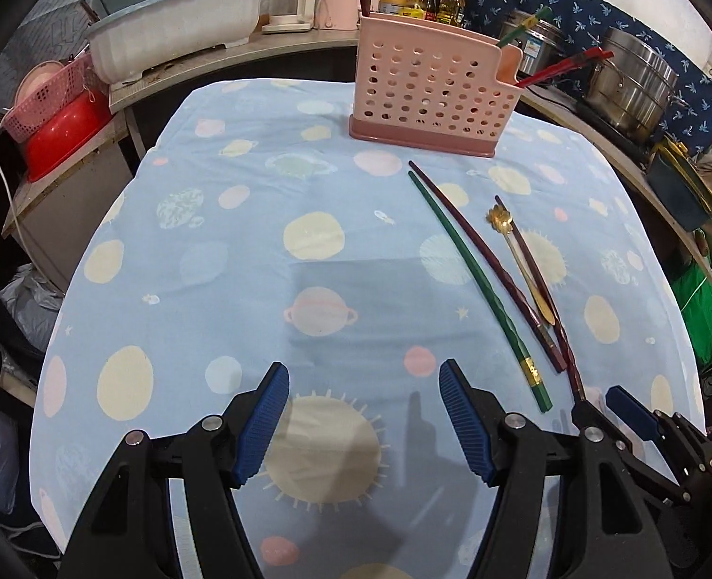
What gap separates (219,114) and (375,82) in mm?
217

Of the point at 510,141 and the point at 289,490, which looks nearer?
the point at 289,490

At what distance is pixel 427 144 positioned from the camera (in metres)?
0.298

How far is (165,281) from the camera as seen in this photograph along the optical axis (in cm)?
18.3

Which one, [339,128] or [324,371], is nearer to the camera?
[324,371]

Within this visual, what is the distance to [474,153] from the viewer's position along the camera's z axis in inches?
11.87

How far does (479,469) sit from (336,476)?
87 mm

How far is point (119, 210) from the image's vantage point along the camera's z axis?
0.715ft

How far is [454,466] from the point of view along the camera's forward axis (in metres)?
0.132

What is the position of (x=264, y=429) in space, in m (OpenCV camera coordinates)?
(-0.032, 0.048, 0.088)

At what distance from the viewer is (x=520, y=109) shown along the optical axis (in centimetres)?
55.2

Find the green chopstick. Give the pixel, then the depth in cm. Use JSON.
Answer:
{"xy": [483, 284], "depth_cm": 19.7}

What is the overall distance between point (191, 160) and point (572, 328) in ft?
1.322

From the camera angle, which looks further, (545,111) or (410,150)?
(545,111)

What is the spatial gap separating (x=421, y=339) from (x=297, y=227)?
123 millimetres

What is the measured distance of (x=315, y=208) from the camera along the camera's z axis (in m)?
0.228

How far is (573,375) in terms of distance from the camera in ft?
0.529

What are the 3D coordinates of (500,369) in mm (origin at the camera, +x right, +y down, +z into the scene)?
(93, 51, 165)
